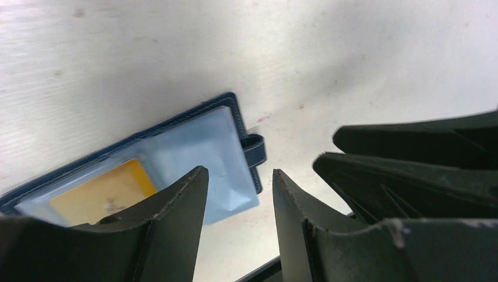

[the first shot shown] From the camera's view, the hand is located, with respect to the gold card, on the right.
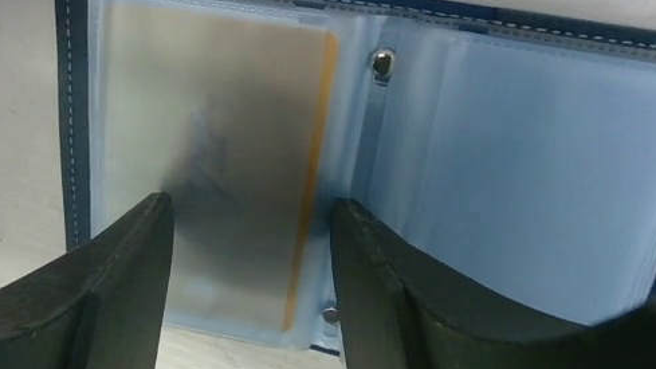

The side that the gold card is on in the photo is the left.
